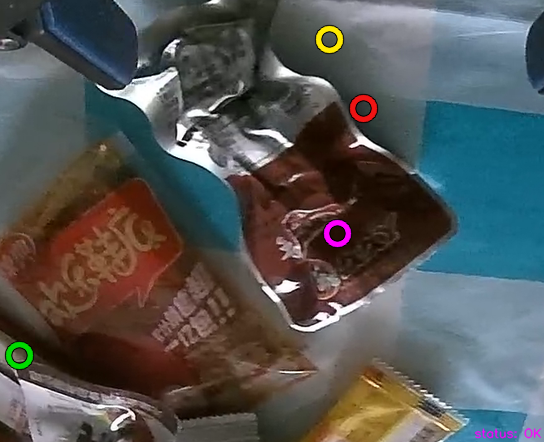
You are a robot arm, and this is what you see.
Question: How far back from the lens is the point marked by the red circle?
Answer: The point marked by the red circle is at a depth of 18.1 cm.

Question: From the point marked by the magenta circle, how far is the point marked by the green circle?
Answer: The actual distance between the point marked by the magenta circle and the point marked by the green circle is close to 13.8 cm.

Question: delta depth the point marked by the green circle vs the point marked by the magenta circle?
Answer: The depth of the point marked by the green circle exceeds that of the point marked by the magenta circle by 4.6 cm.

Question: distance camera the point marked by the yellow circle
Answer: The point marked by the yellow circle appears at a camera distance of 17.5 cm.

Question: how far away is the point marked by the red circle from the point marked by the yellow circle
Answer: The Euclidean distance from the point marked by the yellow circle to the point marked by the red circle measures 2.3 cm.

